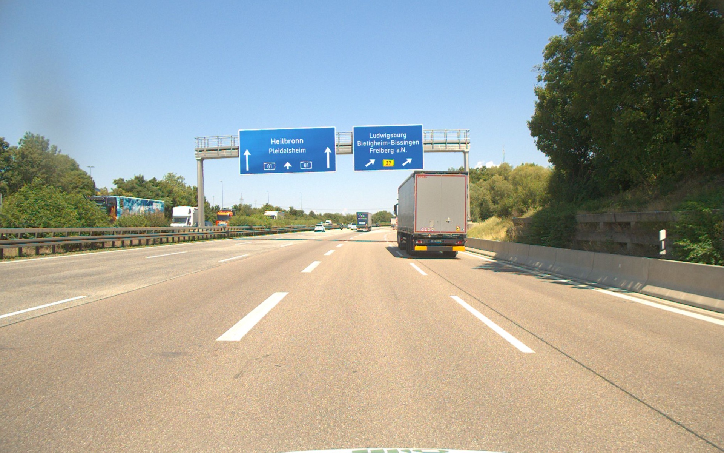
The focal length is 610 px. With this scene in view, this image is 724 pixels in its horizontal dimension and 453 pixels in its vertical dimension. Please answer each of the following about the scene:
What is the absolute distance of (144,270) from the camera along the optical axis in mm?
19860

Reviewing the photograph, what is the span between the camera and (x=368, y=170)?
56.4m

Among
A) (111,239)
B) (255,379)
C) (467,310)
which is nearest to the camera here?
(255,379)

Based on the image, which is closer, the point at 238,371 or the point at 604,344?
the point at 238,371

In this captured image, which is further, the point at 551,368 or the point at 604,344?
the point at 604,344

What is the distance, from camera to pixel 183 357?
276 inches

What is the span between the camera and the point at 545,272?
67.3 feet

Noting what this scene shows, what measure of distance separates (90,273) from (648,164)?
18.3 metres

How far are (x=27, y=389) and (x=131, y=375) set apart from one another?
93cm

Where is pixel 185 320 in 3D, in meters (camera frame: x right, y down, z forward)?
(-2.90, 1.48, 9.67)

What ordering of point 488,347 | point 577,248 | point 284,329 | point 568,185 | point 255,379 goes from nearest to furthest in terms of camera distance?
point 255,379
point 488,347
point 284,329
point 577,248
point 568,185

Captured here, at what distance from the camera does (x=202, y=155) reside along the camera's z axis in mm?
56954

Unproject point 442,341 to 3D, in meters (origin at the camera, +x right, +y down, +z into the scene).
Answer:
(1.01, 1.53, 8.23)

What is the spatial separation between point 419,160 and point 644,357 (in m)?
49.5

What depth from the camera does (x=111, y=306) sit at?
1121 cm

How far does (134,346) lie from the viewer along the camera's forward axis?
24.8ft

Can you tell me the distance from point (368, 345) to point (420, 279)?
32.7 feet

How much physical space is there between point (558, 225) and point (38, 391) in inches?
823

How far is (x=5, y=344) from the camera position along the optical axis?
7620 mm

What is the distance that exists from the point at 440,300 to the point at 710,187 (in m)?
8.89

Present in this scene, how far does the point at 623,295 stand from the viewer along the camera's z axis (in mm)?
14146

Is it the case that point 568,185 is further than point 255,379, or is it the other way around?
point 568,185

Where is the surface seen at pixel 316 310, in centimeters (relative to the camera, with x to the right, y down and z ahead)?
(-94, 152, 1106)
